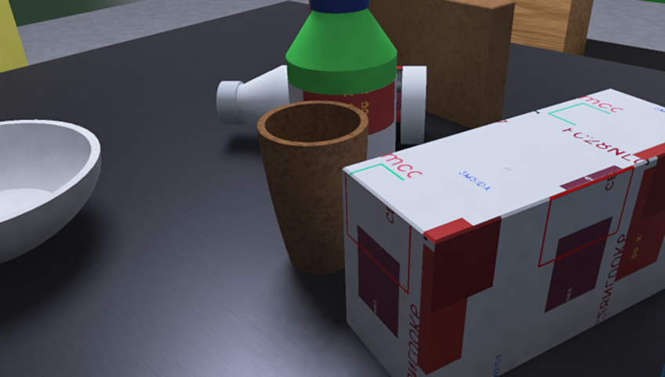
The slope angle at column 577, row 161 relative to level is 0 deg.
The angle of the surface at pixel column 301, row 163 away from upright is 2 deg.
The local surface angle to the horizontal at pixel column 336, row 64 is 56 deg.
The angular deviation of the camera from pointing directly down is 60 deg.
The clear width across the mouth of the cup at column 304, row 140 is 43 millimetres.
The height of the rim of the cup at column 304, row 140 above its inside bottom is 70 millimetres.
